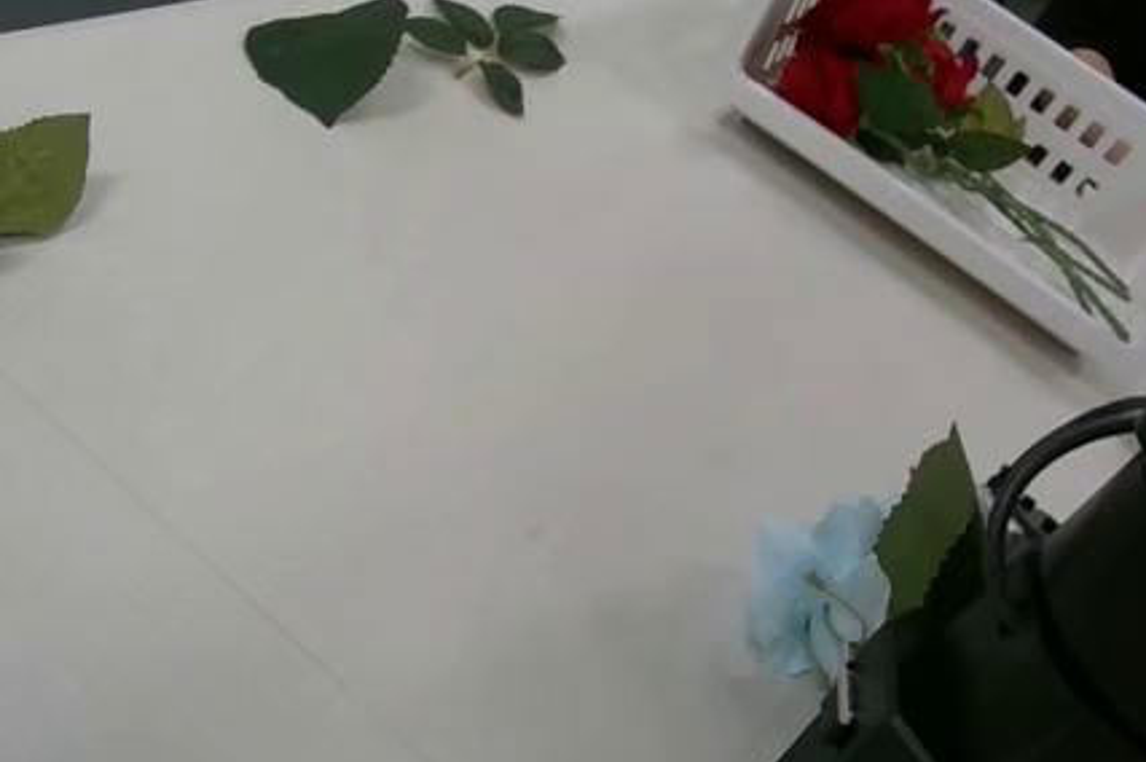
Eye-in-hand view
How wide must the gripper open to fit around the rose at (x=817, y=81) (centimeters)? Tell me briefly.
5.6 cm or so.
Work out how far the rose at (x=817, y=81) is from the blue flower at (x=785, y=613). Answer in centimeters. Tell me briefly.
Roughly 42.5 cm in a straight line.
